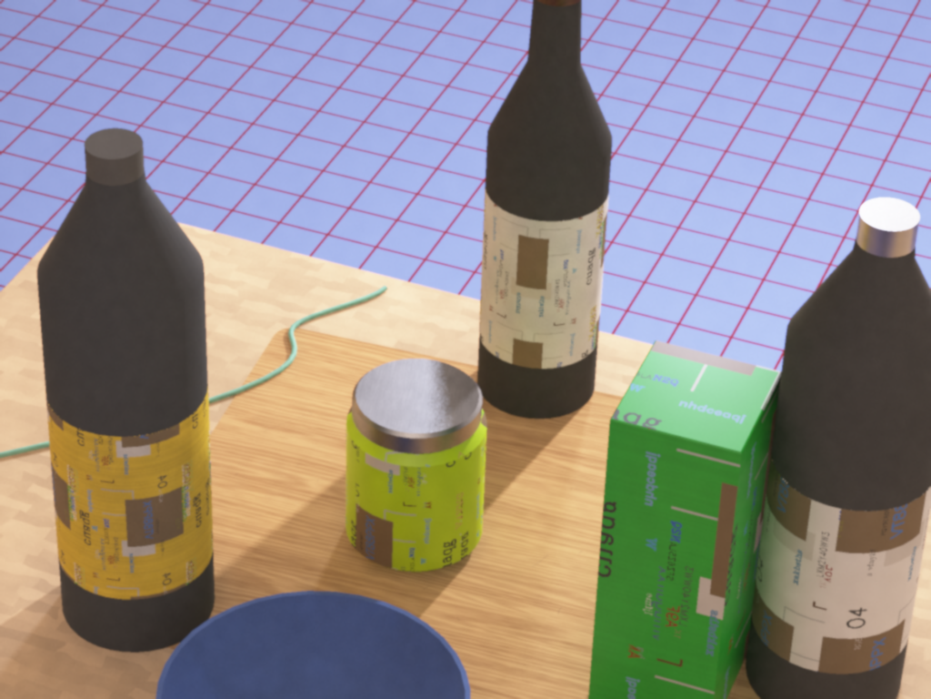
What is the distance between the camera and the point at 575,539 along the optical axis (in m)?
1.640

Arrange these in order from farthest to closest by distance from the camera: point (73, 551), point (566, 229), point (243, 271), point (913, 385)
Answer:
point (243, 271) > point (566, 229) > point (73, 551) > point (913, 385)

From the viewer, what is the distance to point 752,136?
10.753ft

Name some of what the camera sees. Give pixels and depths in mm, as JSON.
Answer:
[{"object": "bottle", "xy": [127, 409], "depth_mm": 1446}, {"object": "box", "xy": [682, 526], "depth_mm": 1429}]

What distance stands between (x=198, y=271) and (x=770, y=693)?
0.396 m

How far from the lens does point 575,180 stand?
163.1cm

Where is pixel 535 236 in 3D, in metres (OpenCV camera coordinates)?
(0.042, -0.068, 1.652)

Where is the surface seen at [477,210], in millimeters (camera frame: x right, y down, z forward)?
(14, -159, 3131)

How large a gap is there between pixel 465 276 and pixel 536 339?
1.331 m

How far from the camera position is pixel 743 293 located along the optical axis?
301.4 cm

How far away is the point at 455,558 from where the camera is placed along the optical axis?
1608mm

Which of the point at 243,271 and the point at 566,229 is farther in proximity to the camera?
the point at 243,271

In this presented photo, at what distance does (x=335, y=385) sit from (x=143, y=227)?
366mm

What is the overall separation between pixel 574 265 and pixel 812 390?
0.992 feet

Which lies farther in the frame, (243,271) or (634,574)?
(243,271)

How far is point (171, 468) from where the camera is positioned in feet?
4.857

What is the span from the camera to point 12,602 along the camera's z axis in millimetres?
1580

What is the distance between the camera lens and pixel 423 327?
71.26 inches
